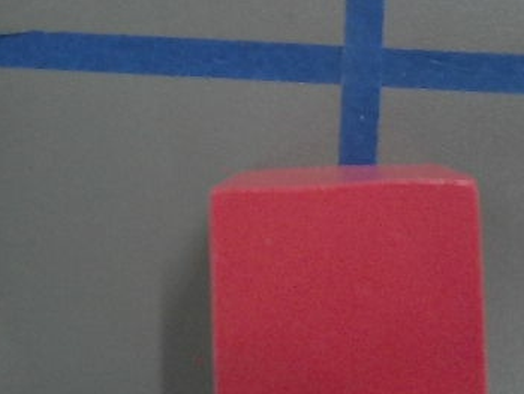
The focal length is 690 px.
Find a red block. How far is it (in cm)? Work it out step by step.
Location: (349, 309)
Endpoints: (213, 317), (481, 307)
Apparent size = sqrt((481 - 213)**2 + (317 - 307)**2) = 268 px
Real size ~ 5.0 cm
Depth = focal length * real size / apparent size = 690 * 5.0 / 268 = 12.9 cm
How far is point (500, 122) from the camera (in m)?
0.176
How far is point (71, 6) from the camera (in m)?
0.181
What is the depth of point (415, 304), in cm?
12.8
